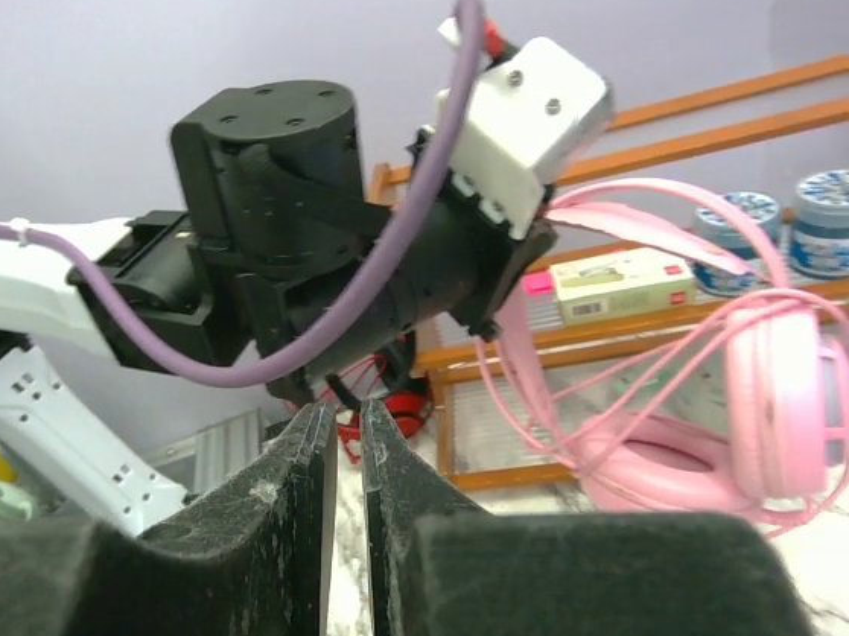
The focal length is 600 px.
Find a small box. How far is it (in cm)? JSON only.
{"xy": [627, 283], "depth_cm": 51.6}
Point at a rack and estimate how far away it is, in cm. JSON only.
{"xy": [580, 338], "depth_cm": 52.7}
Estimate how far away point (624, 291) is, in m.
0.52
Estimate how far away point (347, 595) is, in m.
0.58
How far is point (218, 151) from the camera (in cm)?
20.8
